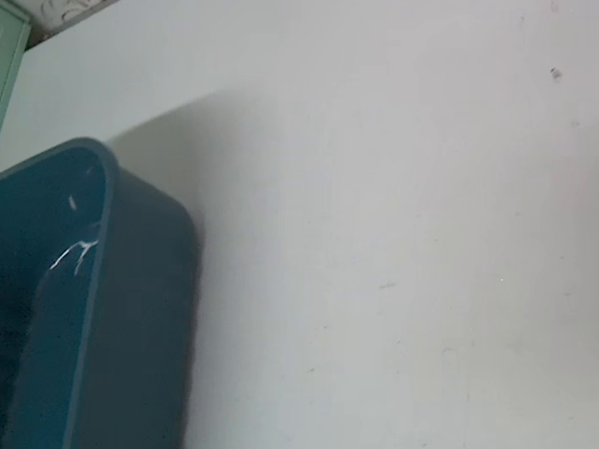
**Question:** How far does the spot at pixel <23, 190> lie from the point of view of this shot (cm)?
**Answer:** 40.4 centimeters

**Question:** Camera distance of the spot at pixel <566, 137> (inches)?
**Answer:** 9.6 inches

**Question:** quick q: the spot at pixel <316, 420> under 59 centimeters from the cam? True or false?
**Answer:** True

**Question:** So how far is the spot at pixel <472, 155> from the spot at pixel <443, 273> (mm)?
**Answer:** 58 millimeters

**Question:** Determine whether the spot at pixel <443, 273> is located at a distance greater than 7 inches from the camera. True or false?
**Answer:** True

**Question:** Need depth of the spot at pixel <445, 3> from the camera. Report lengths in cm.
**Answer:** 31.9 centimeters

